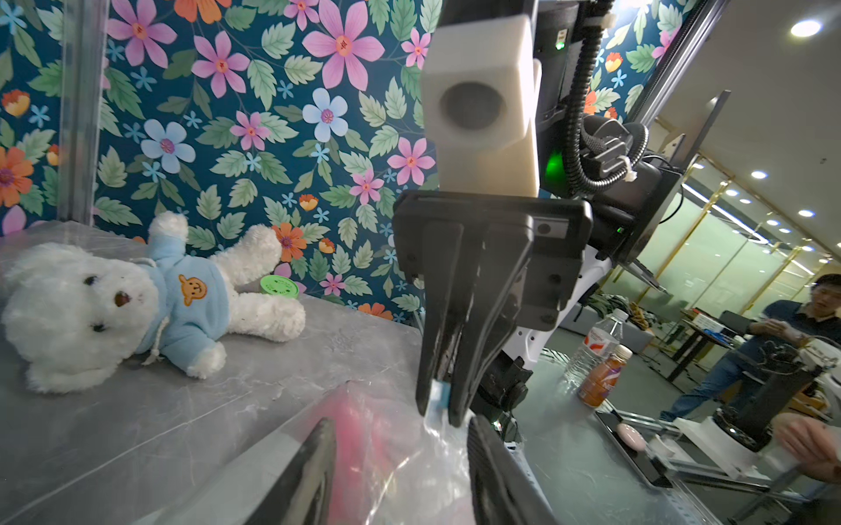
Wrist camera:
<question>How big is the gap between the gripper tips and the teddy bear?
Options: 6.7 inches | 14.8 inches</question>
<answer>14.8 inches</answer>
